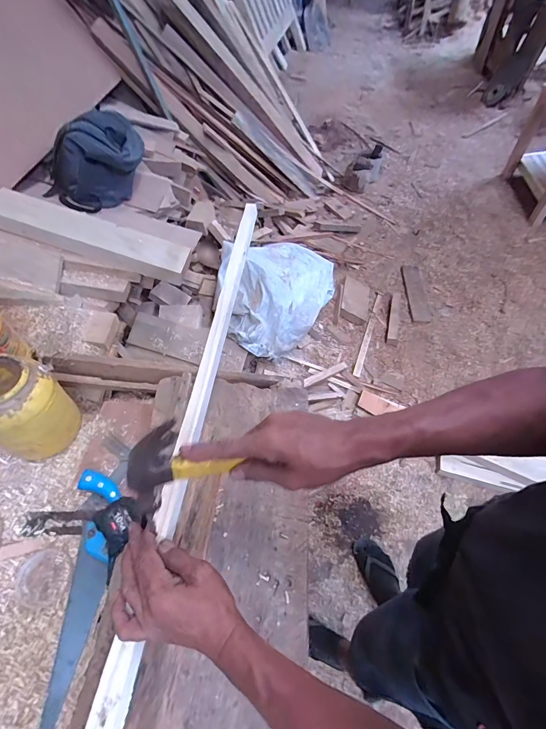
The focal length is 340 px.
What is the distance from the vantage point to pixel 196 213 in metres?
1.54

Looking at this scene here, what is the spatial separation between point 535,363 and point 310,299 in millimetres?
1149

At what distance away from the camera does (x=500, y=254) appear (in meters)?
2.09

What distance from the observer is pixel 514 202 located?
2.26m

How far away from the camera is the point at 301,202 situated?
7.130 ft

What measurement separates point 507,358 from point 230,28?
2016mm

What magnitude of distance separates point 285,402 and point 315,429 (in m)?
0.44

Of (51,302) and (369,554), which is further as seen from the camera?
(369,554)

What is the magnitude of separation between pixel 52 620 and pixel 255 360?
1.00m

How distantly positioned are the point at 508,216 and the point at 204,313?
6.660 ft

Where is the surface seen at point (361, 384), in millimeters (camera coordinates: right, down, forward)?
(396, 93, 1554)

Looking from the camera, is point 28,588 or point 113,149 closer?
point 28,588

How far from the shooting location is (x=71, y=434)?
27.46 inches

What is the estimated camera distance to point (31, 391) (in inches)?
23.28

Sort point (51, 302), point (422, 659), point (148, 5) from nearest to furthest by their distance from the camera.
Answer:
point (422, 659) → point (51, 302) → point (148, 5)

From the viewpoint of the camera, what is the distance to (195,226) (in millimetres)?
1456

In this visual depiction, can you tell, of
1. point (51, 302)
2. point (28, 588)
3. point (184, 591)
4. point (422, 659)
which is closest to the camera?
point (184, 591)

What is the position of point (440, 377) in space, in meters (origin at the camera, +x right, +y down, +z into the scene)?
(0.810, 0.067, 1.678)

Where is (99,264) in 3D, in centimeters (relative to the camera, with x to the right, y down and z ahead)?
(-51.0, -29.3, 99.0)

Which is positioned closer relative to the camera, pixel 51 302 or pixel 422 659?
pixel 422 659

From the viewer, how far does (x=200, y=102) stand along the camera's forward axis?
160.4 cm

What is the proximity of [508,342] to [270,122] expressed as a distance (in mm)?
1666

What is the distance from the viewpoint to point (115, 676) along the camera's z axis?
1.132 ft
